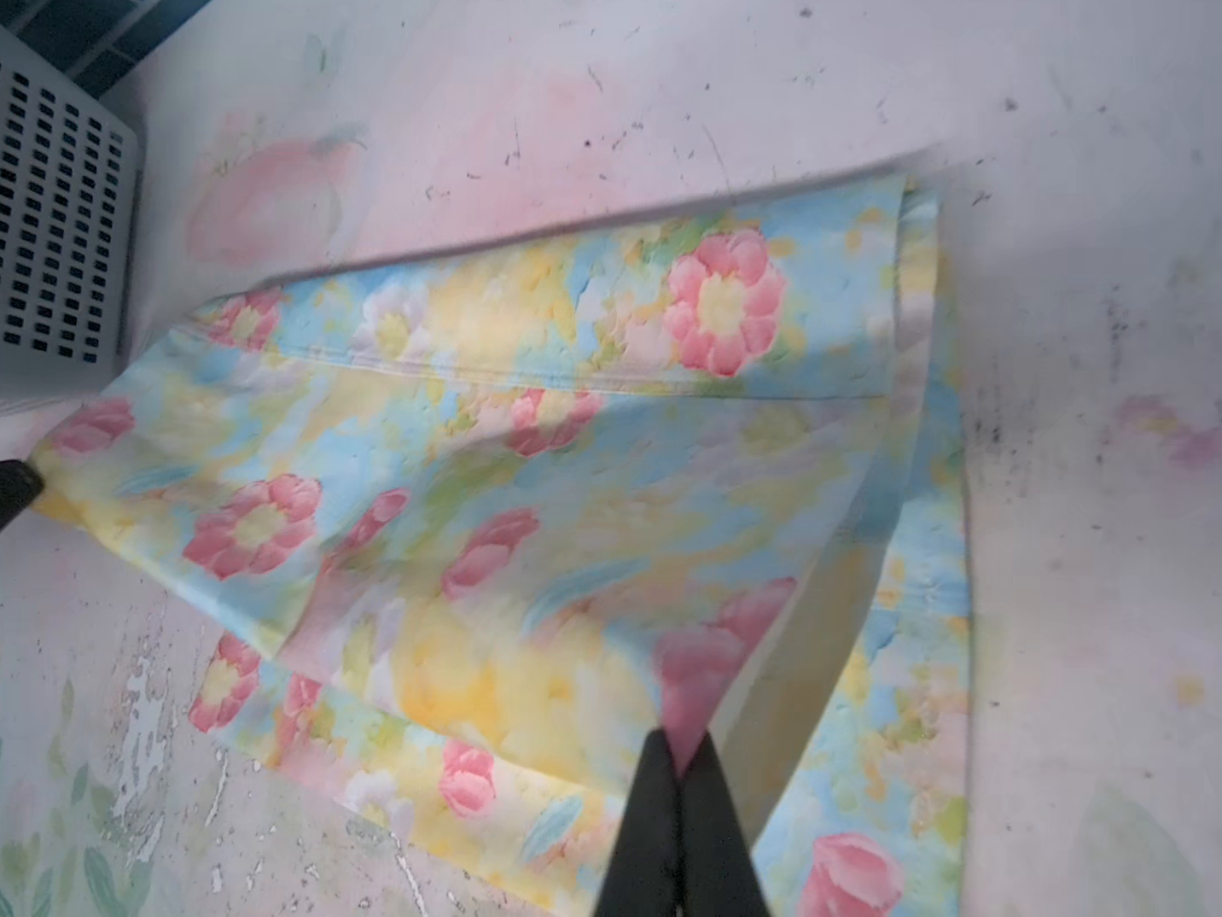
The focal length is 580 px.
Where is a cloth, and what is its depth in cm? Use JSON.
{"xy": [387, 459], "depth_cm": 27.0}
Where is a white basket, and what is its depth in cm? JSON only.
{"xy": [12, 331], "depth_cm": 35.8}
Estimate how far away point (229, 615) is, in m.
0.222
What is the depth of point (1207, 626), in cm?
16.6
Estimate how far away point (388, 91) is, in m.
0.342
